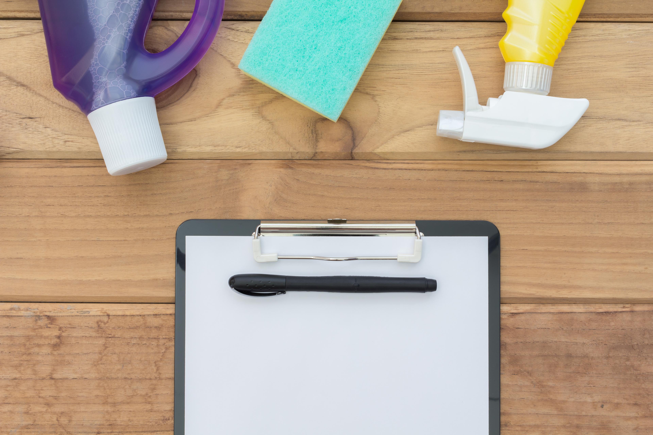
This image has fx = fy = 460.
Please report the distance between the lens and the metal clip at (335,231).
324 millimetres.
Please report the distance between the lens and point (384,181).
327 millimetres.
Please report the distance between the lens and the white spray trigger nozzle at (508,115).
309 millimetres.
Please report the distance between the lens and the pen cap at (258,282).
316 millimetres.
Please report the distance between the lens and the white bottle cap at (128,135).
299 millimetres.
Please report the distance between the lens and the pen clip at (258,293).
323 millimetres.
